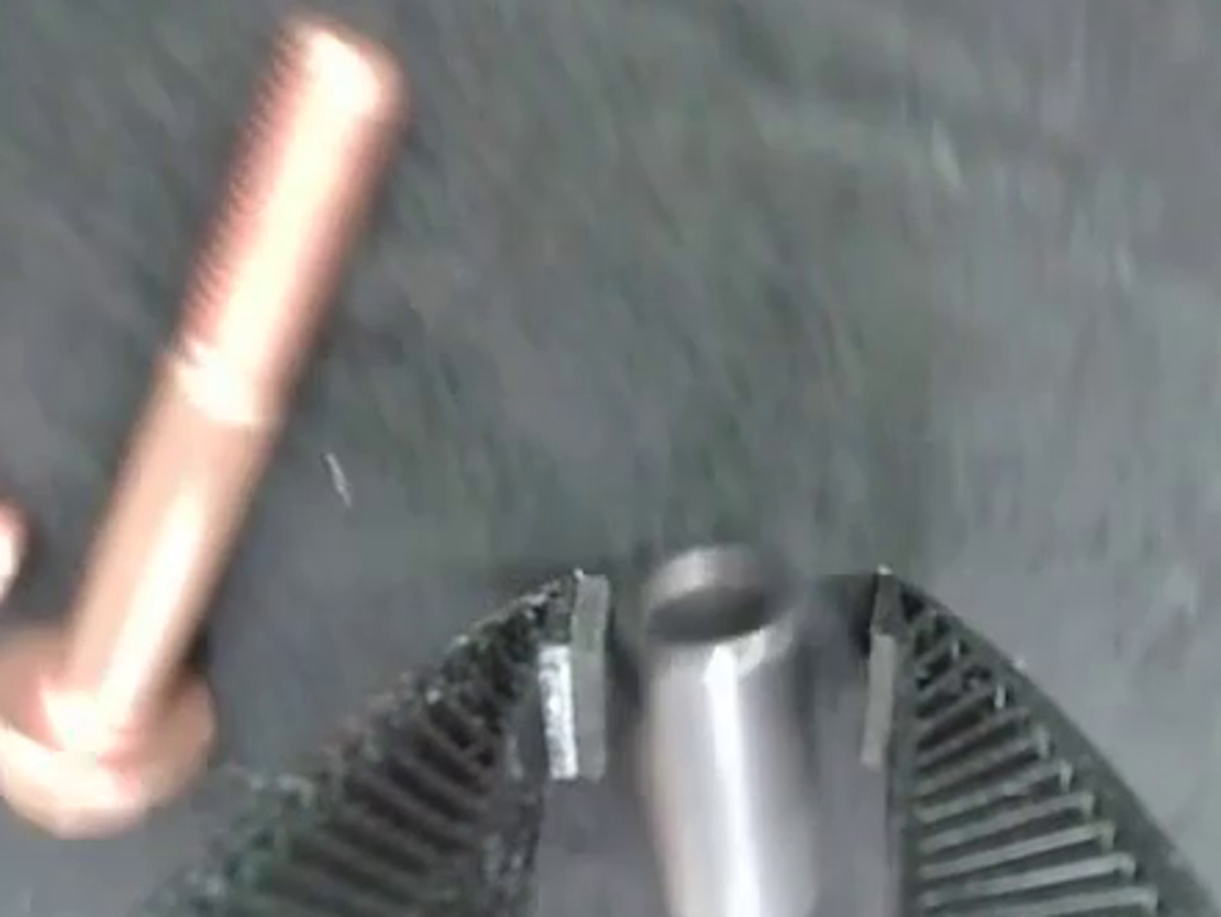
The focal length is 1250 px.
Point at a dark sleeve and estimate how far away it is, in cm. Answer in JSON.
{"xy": [719, 758], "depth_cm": 11.7}
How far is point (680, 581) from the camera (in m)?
0.122
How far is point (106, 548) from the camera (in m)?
0.124
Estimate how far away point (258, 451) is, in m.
0.120
